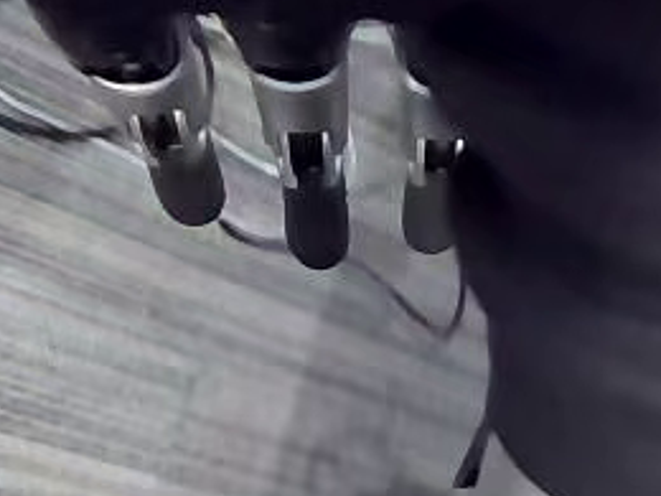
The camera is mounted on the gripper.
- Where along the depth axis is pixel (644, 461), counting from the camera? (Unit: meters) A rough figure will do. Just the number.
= 0.09
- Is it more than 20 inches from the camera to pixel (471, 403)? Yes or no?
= Yes
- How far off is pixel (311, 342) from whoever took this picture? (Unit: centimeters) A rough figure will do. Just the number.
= 66
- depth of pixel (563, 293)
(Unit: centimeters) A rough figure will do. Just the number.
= 8
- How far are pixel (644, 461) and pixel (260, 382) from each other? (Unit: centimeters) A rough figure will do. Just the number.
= 56
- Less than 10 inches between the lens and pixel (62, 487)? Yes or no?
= No
